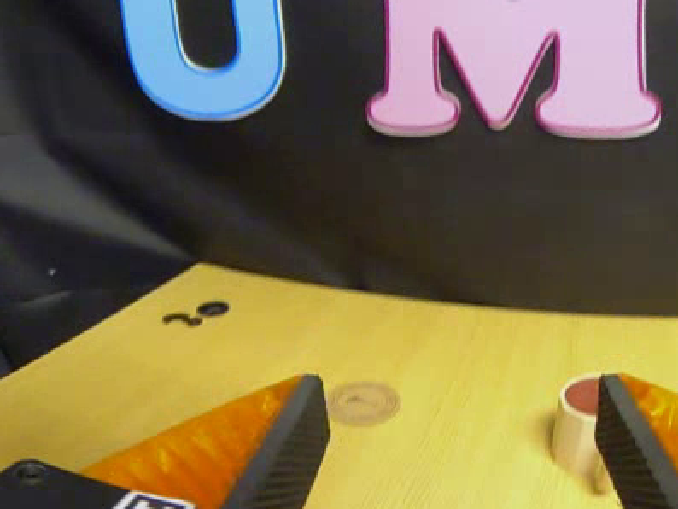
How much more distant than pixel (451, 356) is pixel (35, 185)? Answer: It's 0.178m deeper.
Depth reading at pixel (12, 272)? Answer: The depth is 0.967m.
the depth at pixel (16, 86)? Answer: Maybe 0.843m.
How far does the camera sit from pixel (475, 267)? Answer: Depth: 0.780m.
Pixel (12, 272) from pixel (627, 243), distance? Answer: Just about 1.080m.
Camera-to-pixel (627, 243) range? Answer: Approximately 0.657m.
